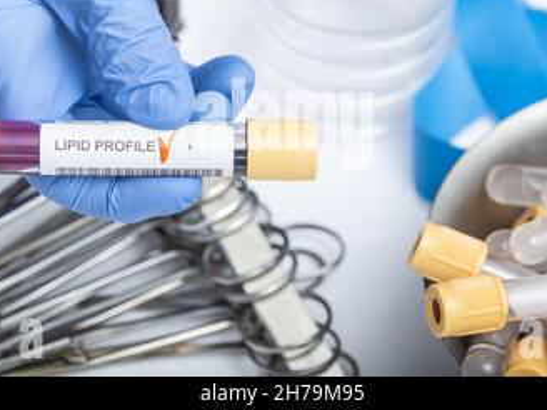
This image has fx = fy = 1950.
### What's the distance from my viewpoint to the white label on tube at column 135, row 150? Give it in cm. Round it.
approximately 50 cm

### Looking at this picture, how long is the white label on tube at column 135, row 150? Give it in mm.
approximately 50 mm

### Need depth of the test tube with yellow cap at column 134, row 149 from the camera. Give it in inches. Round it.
approximately 20 in

